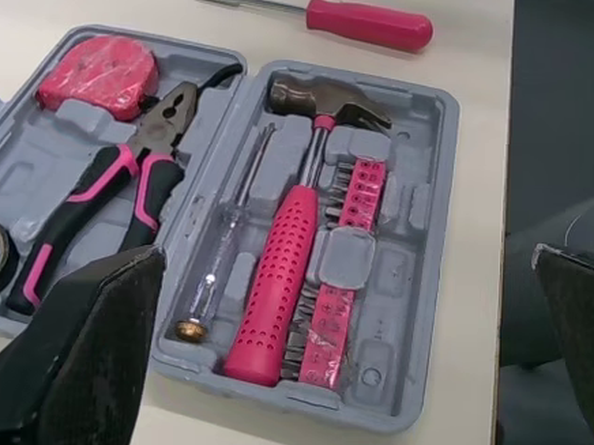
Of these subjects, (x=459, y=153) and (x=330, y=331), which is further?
(x=459, y=153)

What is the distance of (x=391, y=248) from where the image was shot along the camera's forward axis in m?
0.26

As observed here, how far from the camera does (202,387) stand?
22.1 centimetres

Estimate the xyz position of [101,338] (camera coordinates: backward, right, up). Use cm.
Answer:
(-7.1, -2.5, -1.5)

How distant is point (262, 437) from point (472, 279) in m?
0.12

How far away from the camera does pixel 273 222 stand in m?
0.27

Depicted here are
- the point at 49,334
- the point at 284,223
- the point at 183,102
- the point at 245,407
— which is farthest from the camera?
the point at 183,102

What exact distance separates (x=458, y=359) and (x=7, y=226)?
0.744 ft

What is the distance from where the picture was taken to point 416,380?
22.0cm

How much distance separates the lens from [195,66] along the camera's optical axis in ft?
1.07

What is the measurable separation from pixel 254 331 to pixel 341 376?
0.04m

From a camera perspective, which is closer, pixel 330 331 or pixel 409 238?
pixel 330 331

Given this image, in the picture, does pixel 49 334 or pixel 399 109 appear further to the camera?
pixel 399 109

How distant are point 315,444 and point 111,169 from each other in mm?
167

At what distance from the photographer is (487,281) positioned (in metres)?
0.26

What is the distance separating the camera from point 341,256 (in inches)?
9.83

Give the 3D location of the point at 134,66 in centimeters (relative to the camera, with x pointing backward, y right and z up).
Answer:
(-31.5, -9.6, 9.3)

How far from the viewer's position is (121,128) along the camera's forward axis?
0.984 feet

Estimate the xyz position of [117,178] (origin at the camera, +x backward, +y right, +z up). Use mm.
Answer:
(-276, -92, 23)

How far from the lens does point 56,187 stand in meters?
0.28

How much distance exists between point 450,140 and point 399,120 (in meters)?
0.03

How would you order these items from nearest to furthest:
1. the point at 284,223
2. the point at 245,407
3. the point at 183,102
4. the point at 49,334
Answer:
the point at 49,334 < the point at 245,407 < the point at 284,223 < the point at 183,102

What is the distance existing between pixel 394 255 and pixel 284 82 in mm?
124
